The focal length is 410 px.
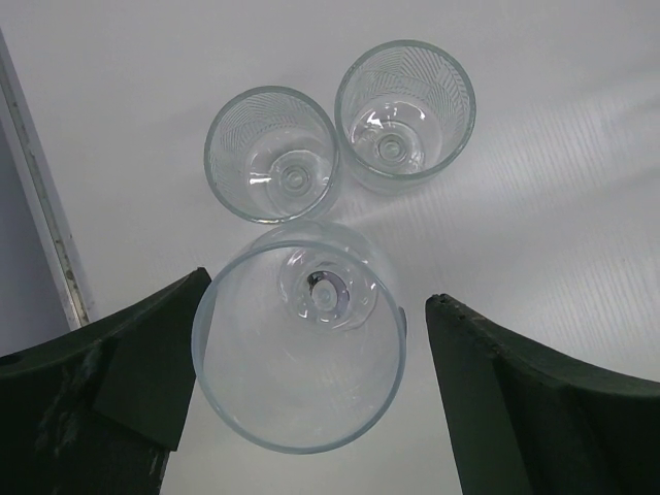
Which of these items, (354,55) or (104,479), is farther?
(354,55)

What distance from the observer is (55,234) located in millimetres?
330

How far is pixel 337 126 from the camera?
0.198 meters

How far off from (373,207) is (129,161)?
0.196m

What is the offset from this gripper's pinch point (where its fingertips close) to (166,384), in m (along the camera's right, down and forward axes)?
(-0.039, 0.017, -0.039)

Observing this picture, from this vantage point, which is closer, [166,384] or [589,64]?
[166,384]

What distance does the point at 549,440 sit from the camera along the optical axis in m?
0.068

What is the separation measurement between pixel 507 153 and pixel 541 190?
0.038 m

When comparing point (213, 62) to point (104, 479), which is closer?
point (104, 479)

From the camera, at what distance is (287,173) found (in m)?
0.244

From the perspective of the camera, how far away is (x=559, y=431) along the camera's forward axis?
0.212 ft

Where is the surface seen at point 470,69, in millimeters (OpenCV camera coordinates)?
(104, -137, 301)

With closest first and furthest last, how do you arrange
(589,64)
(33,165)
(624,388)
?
1. (624,388)
2. (589,64)
3. (33,165)

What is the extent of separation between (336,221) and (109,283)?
189 mm

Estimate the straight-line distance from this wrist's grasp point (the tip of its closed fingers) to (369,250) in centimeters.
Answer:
16.4

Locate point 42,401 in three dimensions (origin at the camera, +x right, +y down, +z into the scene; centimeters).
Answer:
(-4.6, 2.4, 6.3)

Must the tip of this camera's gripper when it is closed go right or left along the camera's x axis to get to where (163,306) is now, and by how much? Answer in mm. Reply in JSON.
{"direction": "left", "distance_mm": 43}

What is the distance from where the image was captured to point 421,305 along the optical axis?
1.014ft

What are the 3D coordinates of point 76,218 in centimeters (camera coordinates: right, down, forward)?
(-20.6, -2.8, 32.2)

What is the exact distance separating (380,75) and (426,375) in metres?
0.218

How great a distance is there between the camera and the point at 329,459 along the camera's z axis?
12.50 inches

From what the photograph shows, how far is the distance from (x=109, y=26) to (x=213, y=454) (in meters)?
0.350

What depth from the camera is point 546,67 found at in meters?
0.298

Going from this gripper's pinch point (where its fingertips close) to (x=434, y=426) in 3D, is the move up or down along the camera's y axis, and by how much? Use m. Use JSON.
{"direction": "down", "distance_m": 0.116}

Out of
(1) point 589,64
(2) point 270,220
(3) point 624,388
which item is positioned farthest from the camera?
(1) point 589,64

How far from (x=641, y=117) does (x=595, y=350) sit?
17.7 cm

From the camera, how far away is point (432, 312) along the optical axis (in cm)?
14.1
